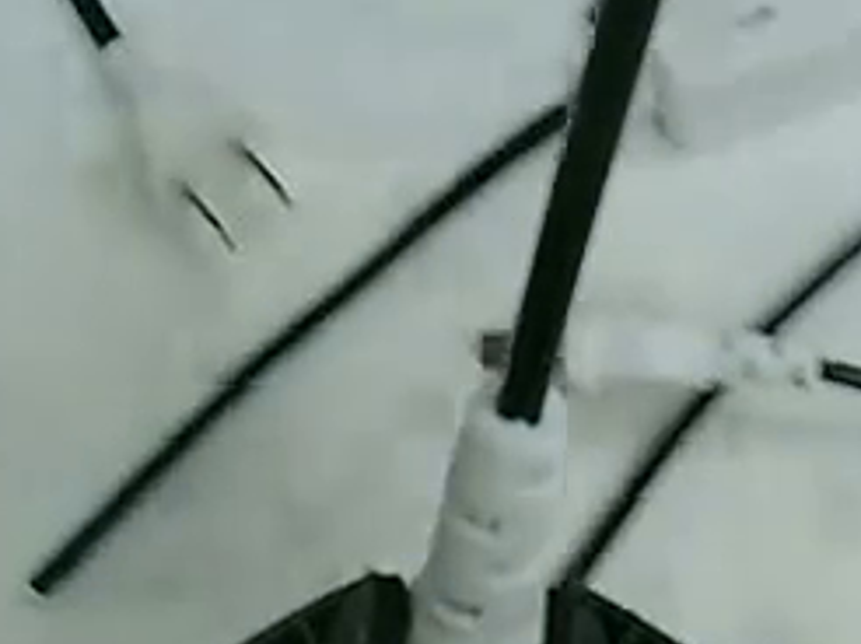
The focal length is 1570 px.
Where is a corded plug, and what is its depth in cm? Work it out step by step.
Position in the image: (204, 169)
Edge pixels: (133, 170), (240, 110)
Apparent size = sqrt((240 - 133)**2 + (170 - 110)**2) = 123 px
Physical size ~ 2.4 cm
Distance from the camera = focal length * physical size / apparent size = 1570 * 2.4 / 123 = 30.6 cm
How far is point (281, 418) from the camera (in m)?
0.279
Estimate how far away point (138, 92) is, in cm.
31.5
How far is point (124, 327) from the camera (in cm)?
29.2
